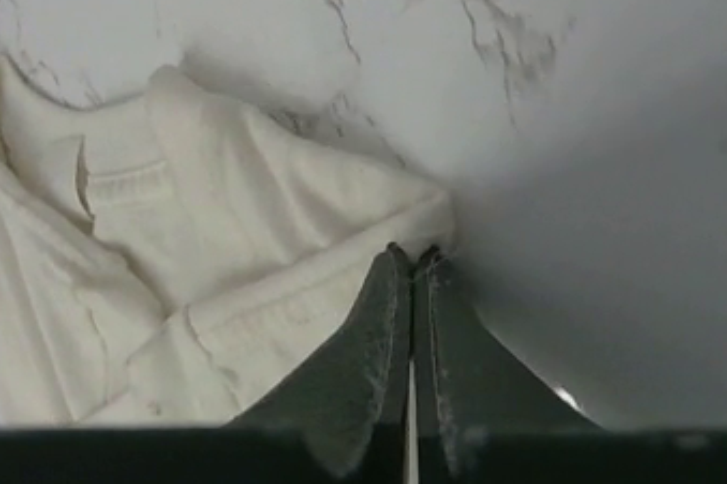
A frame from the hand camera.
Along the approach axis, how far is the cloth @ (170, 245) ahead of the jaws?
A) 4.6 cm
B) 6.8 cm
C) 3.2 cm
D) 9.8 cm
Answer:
A
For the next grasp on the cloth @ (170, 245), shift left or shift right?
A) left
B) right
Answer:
A
